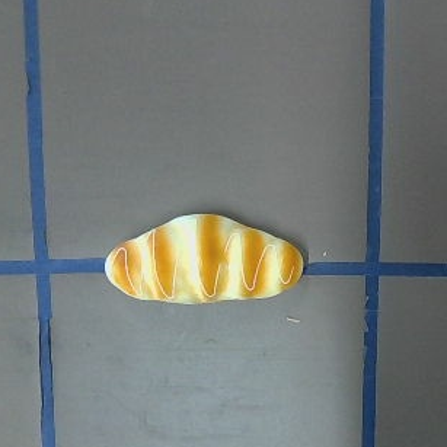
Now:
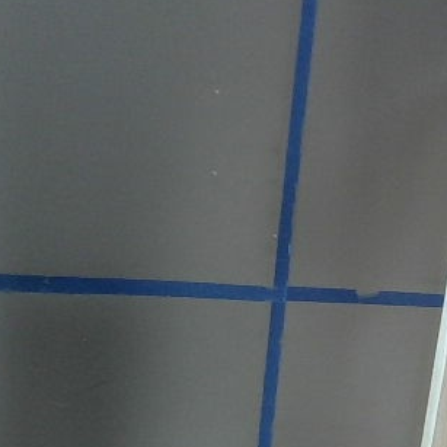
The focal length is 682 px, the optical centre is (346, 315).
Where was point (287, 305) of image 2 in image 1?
out of view
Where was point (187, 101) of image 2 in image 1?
out of view
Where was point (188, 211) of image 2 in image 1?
out of view
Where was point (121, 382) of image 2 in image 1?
out of view
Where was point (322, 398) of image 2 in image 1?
out of view
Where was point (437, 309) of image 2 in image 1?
out of view
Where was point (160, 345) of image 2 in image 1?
out of view
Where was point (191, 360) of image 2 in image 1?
out of view
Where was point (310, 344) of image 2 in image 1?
out of view
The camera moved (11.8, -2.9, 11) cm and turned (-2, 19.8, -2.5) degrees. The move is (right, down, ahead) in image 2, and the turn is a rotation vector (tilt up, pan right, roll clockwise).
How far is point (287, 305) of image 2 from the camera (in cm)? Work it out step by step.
In image 1: out of view, so can't triangulate
Estimated depth ≈ 44.6 cm
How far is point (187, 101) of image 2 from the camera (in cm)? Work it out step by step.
In image 1: out of view, so can't triangulate
Estimated depth ≈ 40.3 cm
